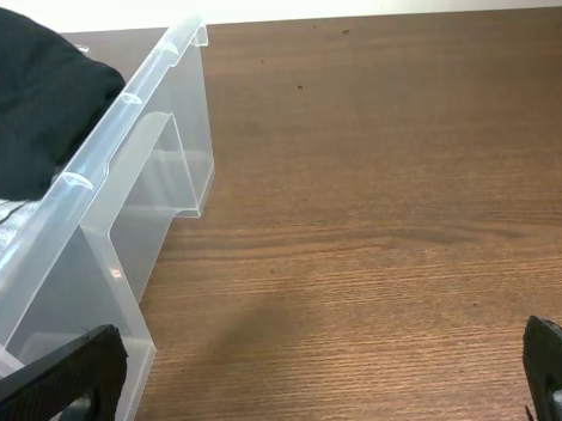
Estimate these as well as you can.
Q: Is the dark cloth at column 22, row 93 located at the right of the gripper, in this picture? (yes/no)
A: No
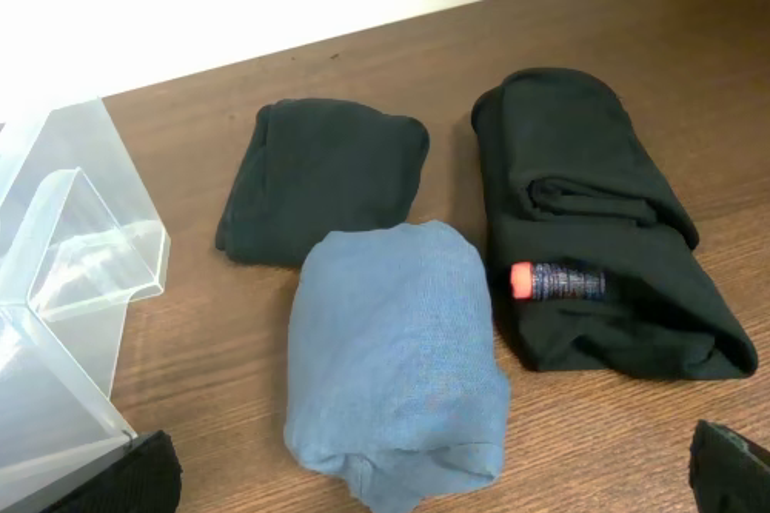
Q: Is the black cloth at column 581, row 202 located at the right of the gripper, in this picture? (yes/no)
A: Yes
